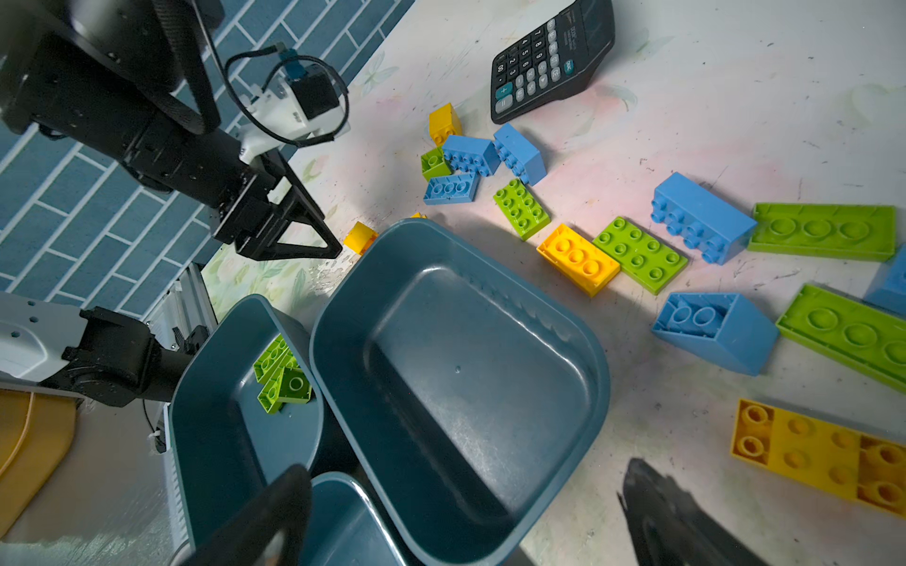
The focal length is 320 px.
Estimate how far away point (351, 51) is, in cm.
67.3
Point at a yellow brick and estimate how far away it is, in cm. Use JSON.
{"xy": [567, 250], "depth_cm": 27.7}
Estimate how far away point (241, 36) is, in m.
0.559
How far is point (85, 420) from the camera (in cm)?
59.5
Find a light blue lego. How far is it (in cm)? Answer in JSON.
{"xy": [715, 228], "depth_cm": 21.3}
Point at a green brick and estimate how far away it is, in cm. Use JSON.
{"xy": [826, 230], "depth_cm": 20.3}
